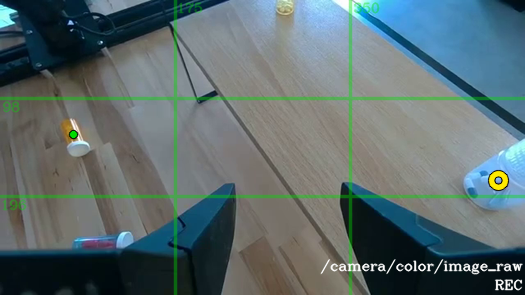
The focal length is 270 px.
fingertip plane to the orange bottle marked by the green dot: 10.8 in.
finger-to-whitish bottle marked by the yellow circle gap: 6.6 in.
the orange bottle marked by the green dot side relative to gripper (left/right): Left.
